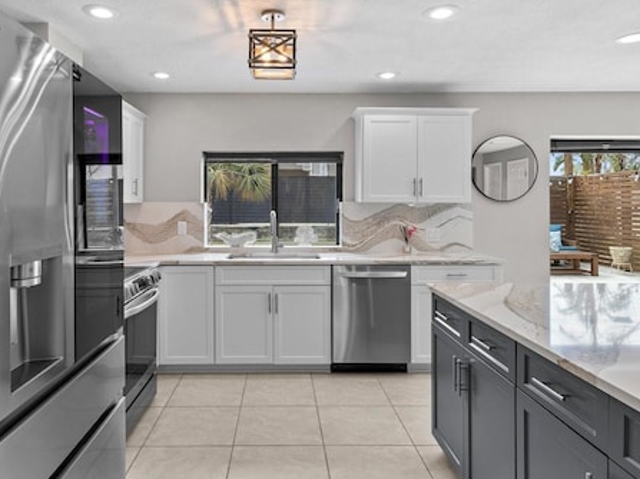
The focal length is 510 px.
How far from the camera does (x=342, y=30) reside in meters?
2.96

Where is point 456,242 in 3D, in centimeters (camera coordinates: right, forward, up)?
(124, 486, -2)

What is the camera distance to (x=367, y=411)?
346 cm

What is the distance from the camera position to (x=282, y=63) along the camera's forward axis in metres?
2.59

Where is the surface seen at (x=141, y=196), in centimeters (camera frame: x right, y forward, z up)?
(-160, 446, 38)

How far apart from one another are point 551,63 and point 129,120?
3.25 meters

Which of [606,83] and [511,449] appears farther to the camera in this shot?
[606,83]

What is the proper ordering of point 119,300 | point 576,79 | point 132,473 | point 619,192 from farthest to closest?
point 619,192 > point 576,79 > point 132,473 > point 119,300

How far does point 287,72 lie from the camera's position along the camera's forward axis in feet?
8.55

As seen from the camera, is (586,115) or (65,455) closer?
(65,455)

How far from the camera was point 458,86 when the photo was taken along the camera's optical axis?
453cm

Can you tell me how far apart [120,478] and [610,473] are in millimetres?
1585

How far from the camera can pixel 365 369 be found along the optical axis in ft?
14.0

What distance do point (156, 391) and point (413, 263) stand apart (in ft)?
7.14

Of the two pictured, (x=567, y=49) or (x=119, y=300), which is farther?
(x=567, y=49)

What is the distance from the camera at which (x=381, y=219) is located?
482cm

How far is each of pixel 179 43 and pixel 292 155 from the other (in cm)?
180

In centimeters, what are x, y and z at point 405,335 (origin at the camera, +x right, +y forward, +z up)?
(67, 422, -76)

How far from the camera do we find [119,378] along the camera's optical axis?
6.32ft

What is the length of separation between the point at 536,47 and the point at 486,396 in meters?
2.38

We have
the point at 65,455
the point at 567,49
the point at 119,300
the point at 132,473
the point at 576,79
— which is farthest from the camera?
the point at 576,79

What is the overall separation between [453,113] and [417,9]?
186cm

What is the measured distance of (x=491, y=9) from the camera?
2699 millimetres
